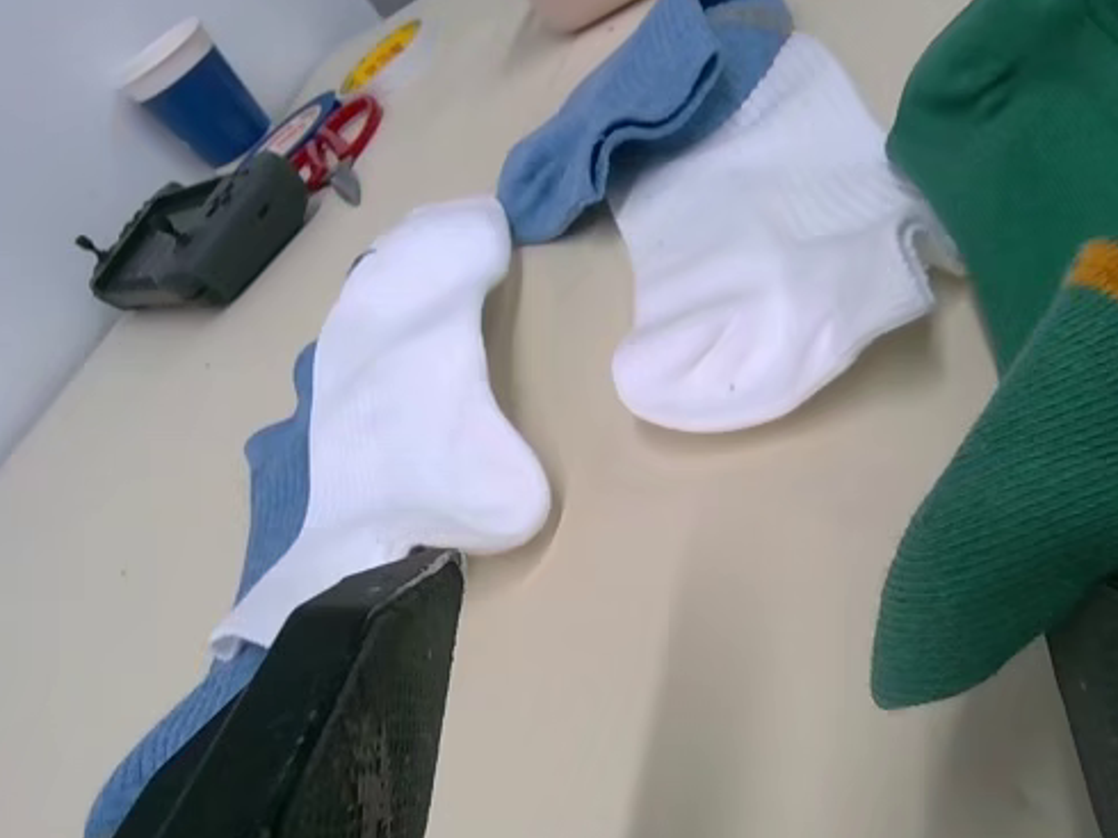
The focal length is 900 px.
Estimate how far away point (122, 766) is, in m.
0.213
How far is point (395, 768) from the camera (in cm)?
7.6
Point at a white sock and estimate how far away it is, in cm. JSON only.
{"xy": [418, 457], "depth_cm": 24.7}
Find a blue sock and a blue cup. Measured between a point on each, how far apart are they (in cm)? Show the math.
Blue sock: at (717, 28), depth ≈ 29.2 cm
Blue cup: at (179, 78), depth ≈ 62.7 cm
Gap across the image ≈ 38.7 cm
Depth gap = 62.7 - 29.2 = 33.5 cm
Straight-line distance = √(gap across the image² + depth gap²) = √(38.7² + 33.5²) = 51.2 cm
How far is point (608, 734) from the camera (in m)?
0.164
